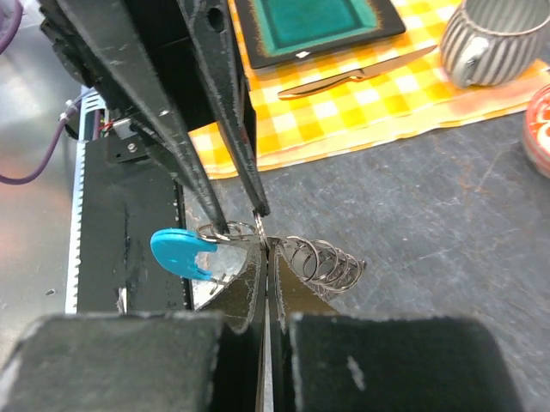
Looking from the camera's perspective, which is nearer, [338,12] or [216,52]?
[216,52]

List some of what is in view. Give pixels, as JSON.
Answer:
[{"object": "ring", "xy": [229, 230]}]

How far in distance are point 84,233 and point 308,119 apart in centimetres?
29.2

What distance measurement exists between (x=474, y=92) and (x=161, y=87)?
15.31 inches

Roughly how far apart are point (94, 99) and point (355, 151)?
14.77 inches

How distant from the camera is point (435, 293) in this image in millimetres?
304

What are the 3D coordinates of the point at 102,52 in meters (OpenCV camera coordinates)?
(-0.065, -0.058, 0.126)

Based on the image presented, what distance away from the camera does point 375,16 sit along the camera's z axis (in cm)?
45.2

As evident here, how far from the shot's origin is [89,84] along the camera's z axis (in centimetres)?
38.0

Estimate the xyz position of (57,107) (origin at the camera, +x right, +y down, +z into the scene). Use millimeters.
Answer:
(-314, -144, 483)

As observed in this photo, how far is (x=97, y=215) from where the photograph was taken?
387 millimetres

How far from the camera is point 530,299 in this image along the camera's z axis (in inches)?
11.47

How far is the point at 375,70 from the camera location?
0.425m

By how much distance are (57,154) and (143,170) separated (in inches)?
5.41

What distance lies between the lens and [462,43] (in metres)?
0.353

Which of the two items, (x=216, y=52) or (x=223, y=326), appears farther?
(x=216, y=52)

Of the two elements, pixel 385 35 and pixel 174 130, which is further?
pixel 385 35

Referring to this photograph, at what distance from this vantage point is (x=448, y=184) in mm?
349
